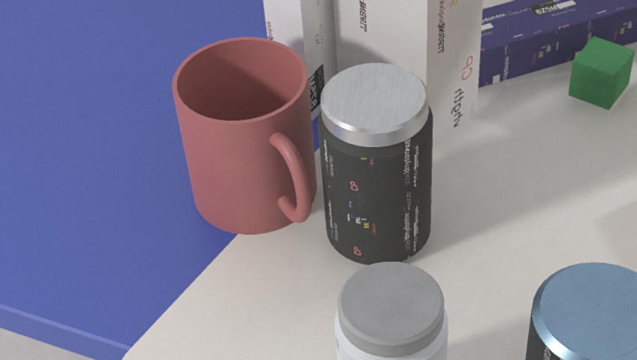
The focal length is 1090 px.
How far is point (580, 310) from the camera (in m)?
0.570
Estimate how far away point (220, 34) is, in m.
0.942
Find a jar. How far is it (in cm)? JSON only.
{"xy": [376, 163], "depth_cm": 66.8}
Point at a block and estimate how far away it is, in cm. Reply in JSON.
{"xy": [601, 73], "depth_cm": 82.4}
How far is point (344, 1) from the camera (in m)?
0.791
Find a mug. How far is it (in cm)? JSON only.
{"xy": [249, 150], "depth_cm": 71.5}
